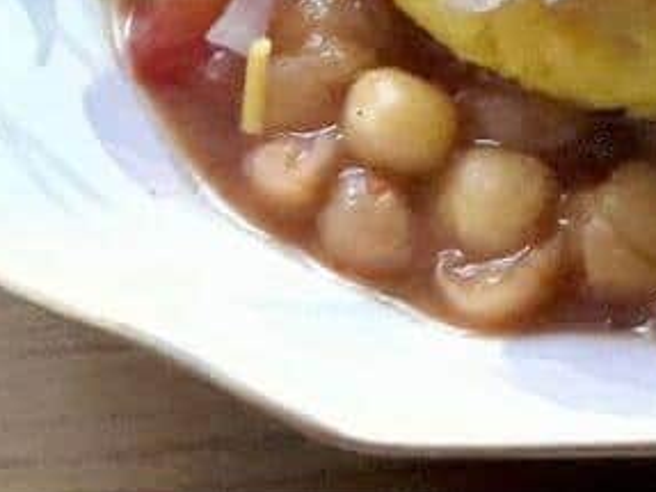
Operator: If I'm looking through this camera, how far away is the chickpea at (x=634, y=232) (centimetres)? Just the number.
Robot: 27.0
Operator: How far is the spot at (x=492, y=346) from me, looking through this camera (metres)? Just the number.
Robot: 0.268
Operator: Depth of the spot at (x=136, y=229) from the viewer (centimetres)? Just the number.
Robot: 27.0
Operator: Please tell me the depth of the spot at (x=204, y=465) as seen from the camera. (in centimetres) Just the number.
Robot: 27.4
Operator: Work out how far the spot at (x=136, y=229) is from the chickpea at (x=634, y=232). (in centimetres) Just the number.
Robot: 4.6
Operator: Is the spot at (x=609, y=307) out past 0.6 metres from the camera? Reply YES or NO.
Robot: NO
